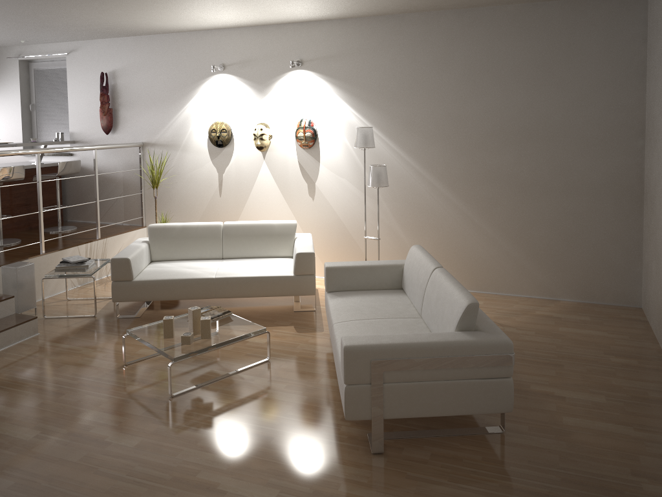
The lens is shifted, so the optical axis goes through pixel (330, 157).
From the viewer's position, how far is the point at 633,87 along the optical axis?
5.03 meters

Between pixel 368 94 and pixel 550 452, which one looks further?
pixel 368 94

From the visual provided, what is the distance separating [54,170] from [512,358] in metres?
6.35

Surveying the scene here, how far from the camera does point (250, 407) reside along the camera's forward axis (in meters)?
3.44

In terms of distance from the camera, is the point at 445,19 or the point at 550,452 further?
the point at 445,19

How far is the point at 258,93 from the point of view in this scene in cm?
638

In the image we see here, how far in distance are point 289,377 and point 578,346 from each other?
2198 mm

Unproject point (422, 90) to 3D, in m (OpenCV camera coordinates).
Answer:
(0.92, -0.67, 5.71)

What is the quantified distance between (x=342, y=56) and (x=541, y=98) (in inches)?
80.1

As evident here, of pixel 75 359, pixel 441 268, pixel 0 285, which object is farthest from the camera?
pixel 0 285

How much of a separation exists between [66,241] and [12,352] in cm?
201

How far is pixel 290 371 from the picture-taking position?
392 cm

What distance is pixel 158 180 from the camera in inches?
249

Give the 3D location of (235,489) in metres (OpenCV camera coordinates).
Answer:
(-0.45, 1.56, 2.67)

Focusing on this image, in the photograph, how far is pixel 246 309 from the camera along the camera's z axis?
5.25m

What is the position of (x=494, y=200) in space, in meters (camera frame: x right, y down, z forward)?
(1.60, 0.41, 5.53)

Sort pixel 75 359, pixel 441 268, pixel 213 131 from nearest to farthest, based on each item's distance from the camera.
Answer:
1. pixel 441 268
2. pixel 75 359
3. pixel 213 131

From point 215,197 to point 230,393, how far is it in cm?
331

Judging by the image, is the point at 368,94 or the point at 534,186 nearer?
the point at 534,186

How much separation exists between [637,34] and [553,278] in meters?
2.34

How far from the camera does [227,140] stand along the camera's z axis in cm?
653

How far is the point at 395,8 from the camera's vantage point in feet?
17.9

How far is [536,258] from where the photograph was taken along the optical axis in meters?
5.43
